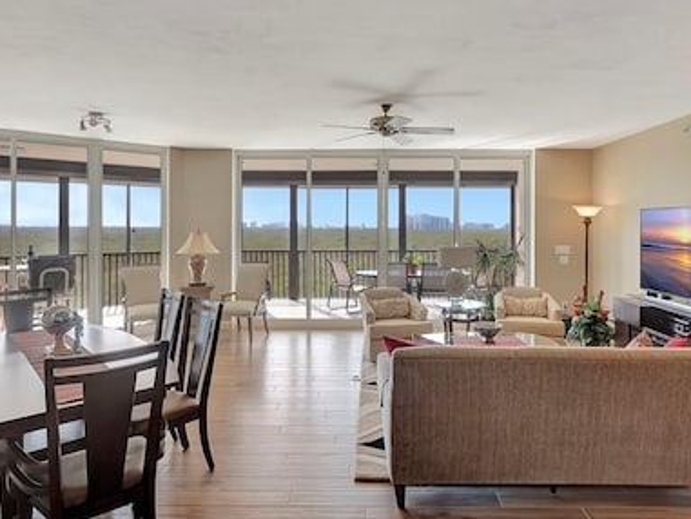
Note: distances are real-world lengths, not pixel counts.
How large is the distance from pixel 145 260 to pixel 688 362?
21.9 feet

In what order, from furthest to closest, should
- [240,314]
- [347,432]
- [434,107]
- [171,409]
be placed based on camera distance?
[240,314]
[434,107]
[347,432]
[171,409]

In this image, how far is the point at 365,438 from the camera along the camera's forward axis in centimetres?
365

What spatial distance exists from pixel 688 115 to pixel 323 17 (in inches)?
154

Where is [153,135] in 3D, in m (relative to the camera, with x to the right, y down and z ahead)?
(-2.23, -1.47, 6.26)

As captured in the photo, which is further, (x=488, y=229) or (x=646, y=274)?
(x=488, y=229)

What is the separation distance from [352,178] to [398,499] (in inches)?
211

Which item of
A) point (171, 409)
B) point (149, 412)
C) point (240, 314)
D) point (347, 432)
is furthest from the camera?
point (240, 314)

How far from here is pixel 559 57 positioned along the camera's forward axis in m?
3.12

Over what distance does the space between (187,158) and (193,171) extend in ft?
0.62

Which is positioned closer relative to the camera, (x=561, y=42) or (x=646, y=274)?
(x=561, y=42)

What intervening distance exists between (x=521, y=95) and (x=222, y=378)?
3653mm

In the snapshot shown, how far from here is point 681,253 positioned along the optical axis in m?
4.47

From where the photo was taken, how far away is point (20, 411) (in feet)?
7.22

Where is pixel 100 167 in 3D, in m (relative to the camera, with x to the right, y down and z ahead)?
(-3.01, -1.15, 6.71)

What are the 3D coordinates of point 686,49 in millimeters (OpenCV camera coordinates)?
(2004, -1232, 2939)

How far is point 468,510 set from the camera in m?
2.78

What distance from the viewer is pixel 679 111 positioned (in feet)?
14.9

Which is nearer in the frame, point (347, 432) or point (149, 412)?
point (149, 412)

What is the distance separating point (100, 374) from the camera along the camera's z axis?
2074mm

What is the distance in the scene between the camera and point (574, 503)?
2.82 m

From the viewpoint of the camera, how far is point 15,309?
152 inches

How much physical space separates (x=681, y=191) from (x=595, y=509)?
345 centimetres
